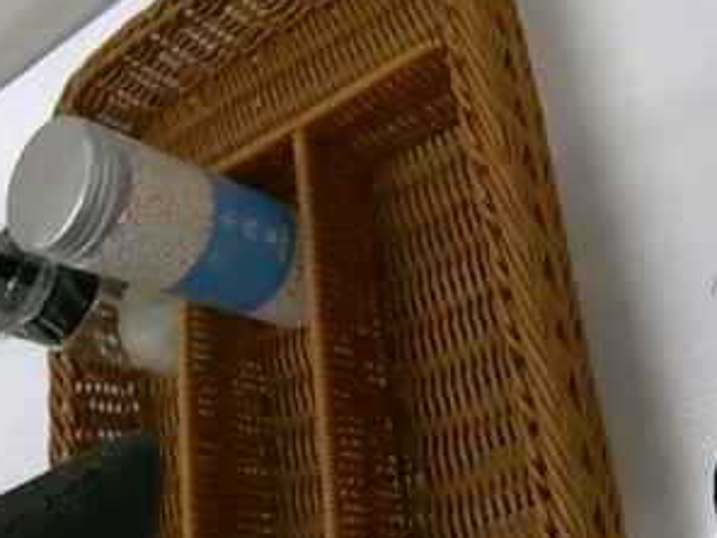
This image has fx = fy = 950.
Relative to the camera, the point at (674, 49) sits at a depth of 15.9 in.
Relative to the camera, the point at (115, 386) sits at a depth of 21.3 in.
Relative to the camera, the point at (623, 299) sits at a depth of 15.2 in.
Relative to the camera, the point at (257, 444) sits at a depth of 18.7 in.
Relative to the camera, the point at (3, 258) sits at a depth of 18.2 in.
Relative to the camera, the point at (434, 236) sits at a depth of 17.7 in.
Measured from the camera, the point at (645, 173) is 15.6 in away.
